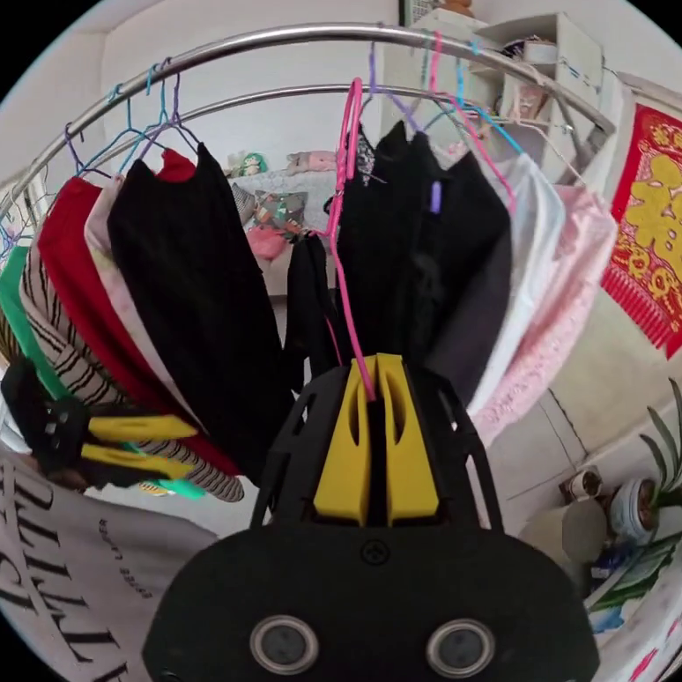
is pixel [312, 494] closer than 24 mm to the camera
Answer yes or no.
no

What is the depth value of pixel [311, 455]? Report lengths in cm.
roughly 7.0 cm

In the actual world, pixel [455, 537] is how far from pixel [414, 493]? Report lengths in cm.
roughly 1.8 cm

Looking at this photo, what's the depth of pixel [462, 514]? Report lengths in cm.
roughly 4.8 cm

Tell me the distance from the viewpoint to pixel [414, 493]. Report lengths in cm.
roughly 5.6 cm

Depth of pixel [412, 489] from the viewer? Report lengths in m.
roughly 0.057 m

